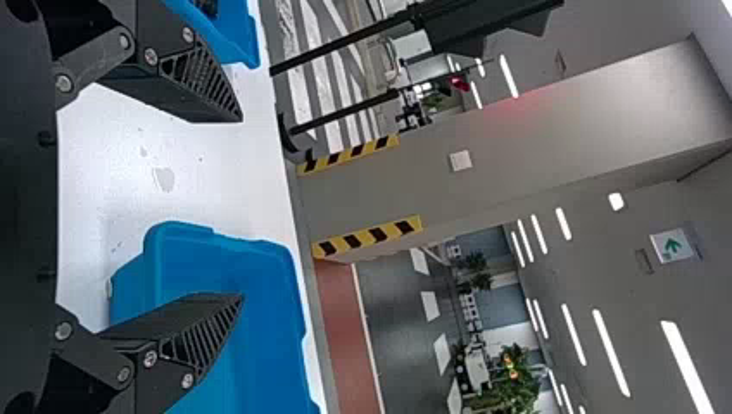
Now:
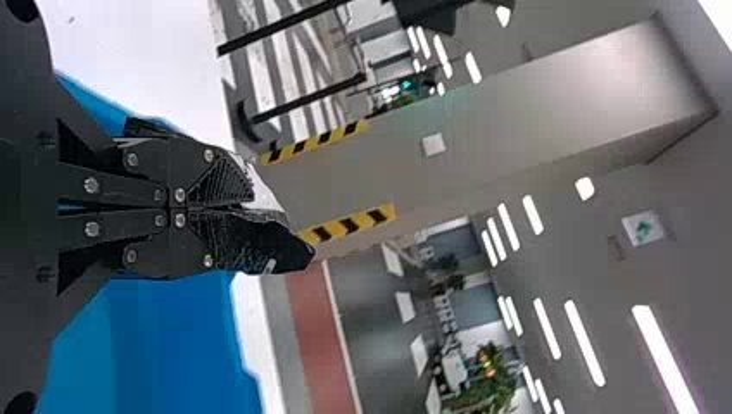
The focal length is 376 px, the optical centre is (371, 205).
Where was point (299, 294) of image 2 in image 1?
[329, 294]
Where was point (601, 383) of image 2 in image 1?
[627, 395]
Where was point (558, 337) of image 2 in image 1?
[584, 344]
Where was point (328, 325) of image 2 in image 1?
[355, 324]
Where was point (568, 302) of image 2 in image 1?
[595, 311]
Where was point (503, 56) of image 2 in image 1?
[536, 64]
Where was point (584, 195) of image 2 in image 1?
[615, 206]
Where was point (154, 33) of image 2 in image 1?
[241, 140]
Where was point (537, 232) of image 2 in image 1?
[567, 237]
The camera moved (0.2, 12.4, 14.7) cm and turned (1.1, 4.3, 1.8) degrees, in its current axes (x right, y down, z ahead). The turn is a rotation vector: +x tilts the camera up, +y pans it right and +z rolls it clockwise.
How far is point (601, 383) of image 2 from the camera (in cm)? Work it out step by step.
Match in image 1: (627, 395)
Lens distortion: small
Corrected for the turn = (627, 395) rotated by (-1.1, -4.3, -1.8) degrees = (595, 388)
Disparity in x = 595 - 601 = -6 px, too small to triangulate
Depth by eye: about 548.6 cm
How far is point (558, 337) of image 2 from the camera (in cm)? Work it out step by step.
Match in image 1: (584, 344)
Lens distortion: small
Corrected for the turn = (584, 344) rotated by (-1.1, -4.3, -1.8) degrees = (554, 341)
Disparity in x = 554 - 558 = -4 px, too small to triangulate
Depth by eye: about 717.4 cm
